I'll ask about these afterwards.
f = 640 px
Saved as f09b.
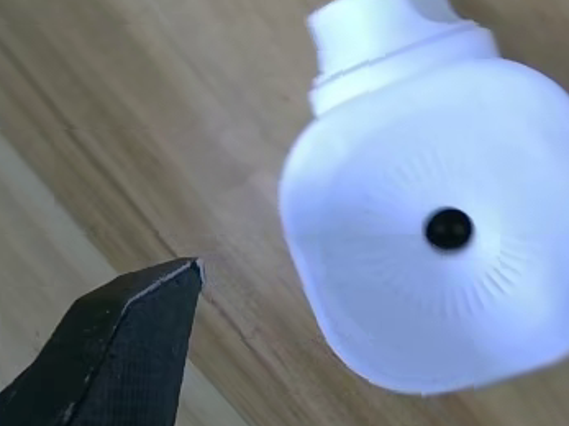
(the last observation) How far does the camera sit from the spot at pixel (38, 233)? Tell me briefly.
About 6.7 in from the camera.
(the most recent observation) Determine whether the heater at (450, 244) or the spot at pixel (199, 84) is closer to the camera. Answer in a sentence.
It looks like the heater at (450, 244) is nearer.
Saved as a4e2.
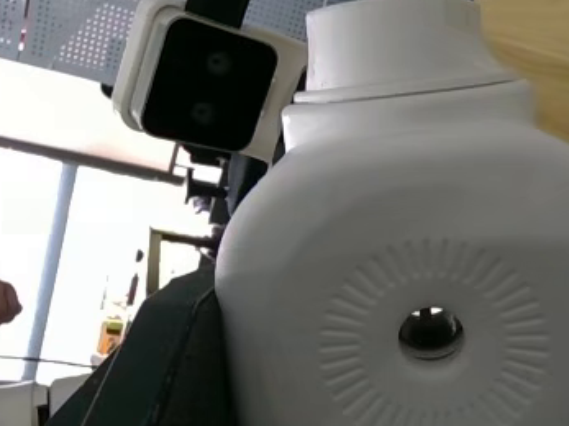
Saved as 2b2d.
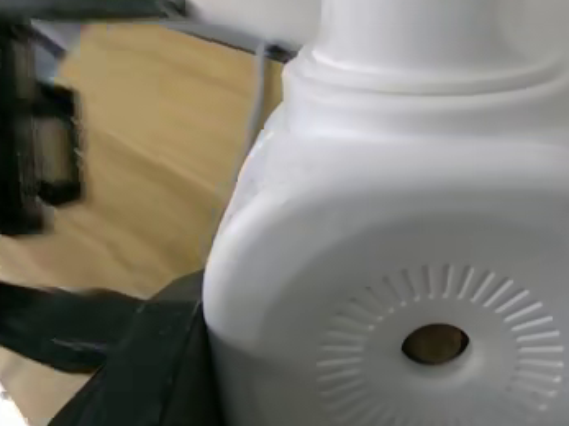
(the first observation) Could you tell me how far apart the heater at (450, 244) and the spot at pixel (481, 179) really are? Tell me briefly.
Looks like 0.5 in.
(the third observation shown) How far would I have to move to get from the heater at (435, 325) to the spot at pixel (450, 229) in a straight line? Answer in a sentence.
They're about 0.6 in apart.
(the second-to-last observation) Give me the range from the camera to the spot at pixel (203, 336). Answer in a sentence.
The camera is 3.2 in from the spot at pixel (203, 336).
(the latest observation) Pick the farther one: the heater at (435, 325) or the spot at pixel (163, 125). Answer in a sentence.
The spot at pixel (163, 125) is the farther one.
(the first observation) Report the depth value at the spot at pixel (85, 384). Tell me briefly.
Depth: 2.7 in.
